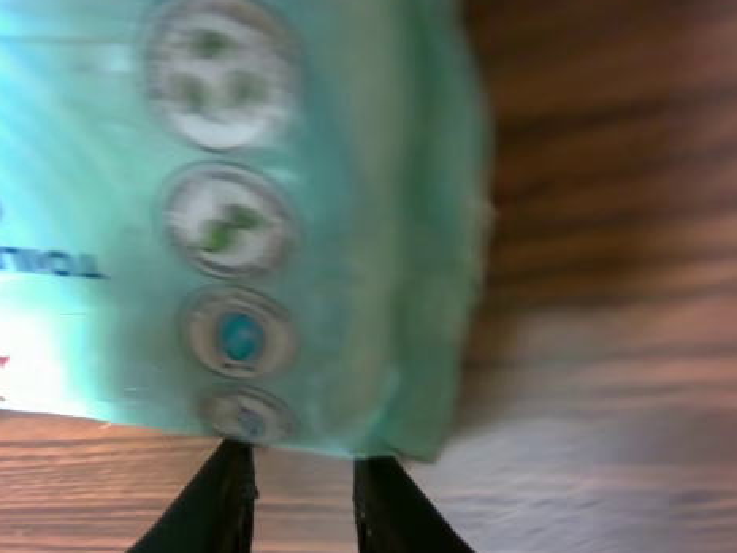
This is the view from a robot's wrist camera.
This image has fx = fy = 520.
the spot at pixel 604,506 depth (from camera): 0.10 m
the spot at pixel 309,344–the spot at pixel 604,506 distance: 0.06 m
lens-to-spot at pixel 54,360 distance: 0.08 m
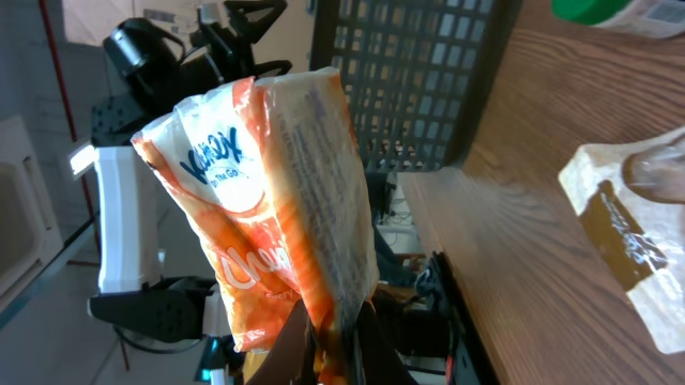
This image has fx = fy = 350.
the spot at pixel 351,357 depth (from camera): 0.08 m
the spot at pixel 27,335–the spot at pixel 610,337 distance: 3.91 m
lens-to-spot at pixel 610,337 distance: 0.27 m
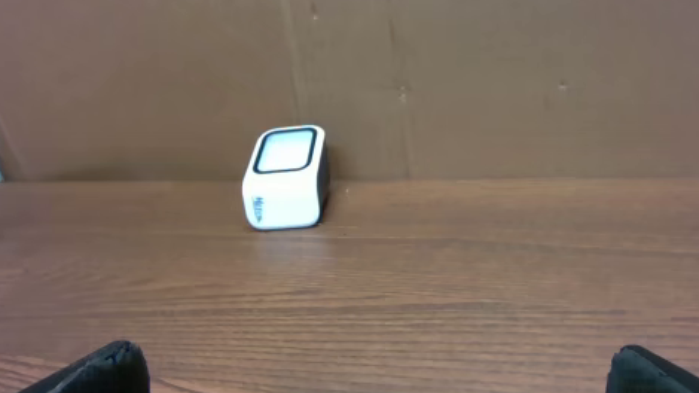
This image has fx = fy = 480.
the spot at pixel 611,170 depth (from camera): 0.57 m
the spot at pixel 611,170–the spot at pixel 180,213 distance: 0.56 m
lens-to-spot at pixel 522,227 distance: 0.50 m
